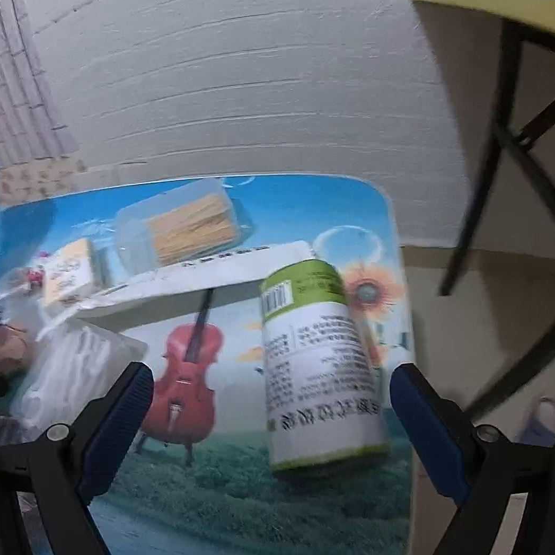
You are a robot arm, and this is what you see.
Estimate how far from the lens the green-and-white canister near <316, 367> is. about 11.7 cm
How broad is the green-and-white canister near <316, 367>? about 4.3 cm
